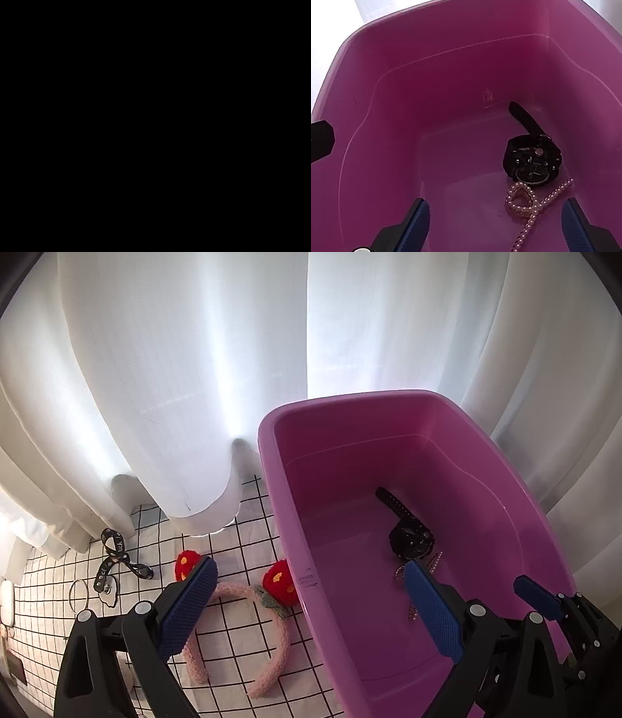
What is the distance between the camera and the surface at (484,120) (cm)? Roughly is fine. -> 37 centimetres
Any idea how far the surface at (484,120) is from the black wristwatch at (532,162) (cm)? Roughly is fine. -> 11 centimetres
Distance of the black wristwatch at (532,162) from the lens (cm)? Roughly is fine. -> 28 centimetres
depth of the surface at (539,62)
I need it in cm. Roughly is fine. -> 30 centimetres
Work out how far the surface at (590,109) is from the camera's viewpoint. I need it in cm. Roughly is fine. -> 22 centimetres
